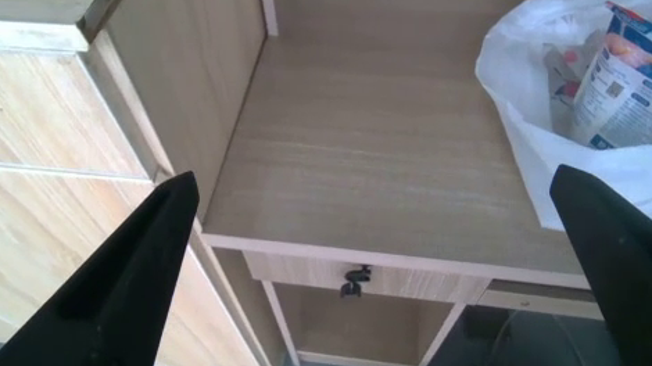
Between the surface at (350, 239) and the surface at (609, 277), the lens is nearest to the surface at (609, 277).
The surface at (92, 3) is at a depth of 25.8 centimetres.
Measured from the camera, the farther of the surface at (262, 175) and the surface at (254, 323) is the surface at (254, 323).
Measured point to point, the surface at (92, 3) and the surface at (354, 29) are 43.0 centimetres apart.
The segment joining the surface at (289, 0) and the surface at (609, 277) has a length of 63.5 centimetres.
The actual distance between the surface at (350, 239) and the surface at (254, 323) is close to 34.3 centimetres.
